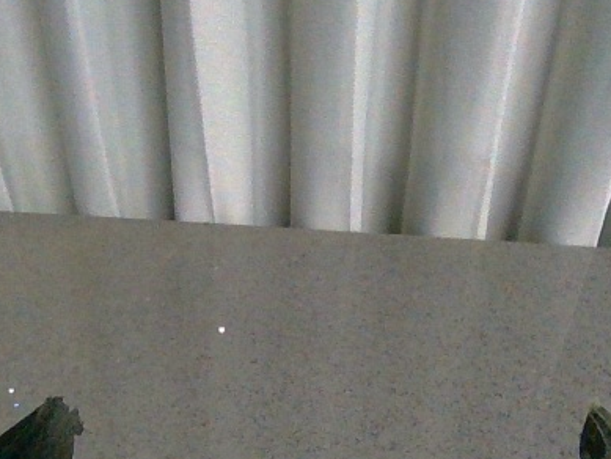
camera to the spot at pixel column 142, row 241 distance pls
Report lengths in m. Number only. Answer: 0.693
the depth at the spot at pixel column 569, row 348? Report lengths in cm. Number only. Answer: 53.0
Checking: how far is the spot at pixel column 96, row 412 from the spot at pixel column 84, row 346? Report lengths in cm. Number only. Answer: 8.8
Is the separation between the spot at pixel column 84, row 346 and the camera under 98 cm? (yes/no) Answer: Yes
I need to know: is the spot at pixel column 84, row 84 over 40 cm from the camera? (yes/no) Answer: Yes
